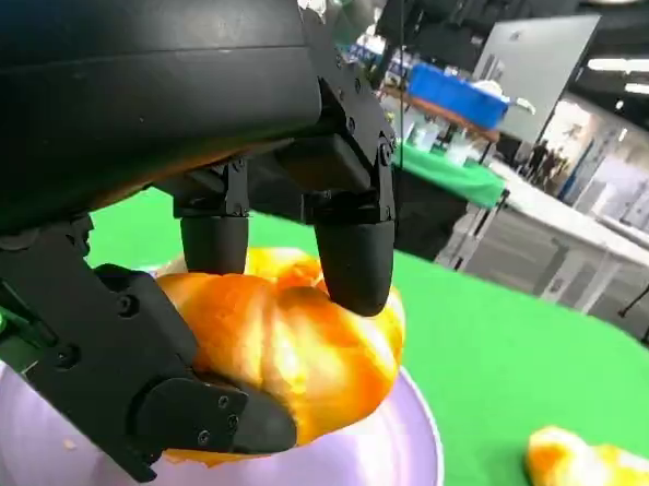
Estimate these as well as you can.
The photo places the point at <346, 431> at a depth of 22.1 cm.
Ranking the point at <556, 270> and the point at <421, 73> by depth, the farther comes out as the point at <556, 270>.
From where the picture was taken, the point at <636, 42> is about 502.3 cm away.
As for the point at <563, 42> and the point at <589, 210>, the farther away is the point at <589, 210>.
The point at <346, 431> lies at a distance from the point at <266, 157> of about 71.0 cm.
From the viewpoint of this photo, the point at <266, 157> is 86.5 cm away.
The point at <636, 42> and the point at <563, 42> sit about 522.2 cm from each other.
